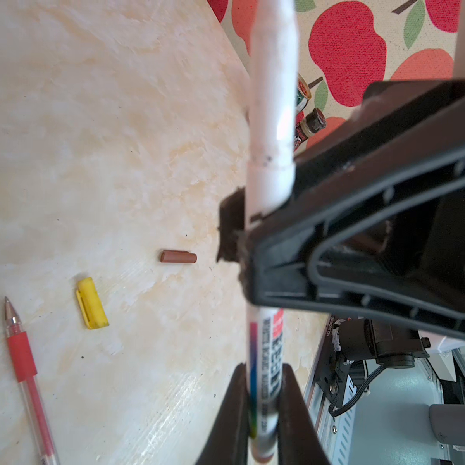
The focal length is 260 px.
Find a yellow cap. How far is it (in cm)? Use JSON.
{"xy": [95, 318], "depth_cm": 21.4}
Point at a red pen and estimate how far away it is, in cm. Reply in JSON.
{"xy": [18, 343], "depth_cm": 17.8}
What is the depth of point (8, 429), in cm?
16.8
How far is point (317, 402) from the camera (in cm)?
38.8
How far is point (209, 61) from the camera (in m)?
0.484
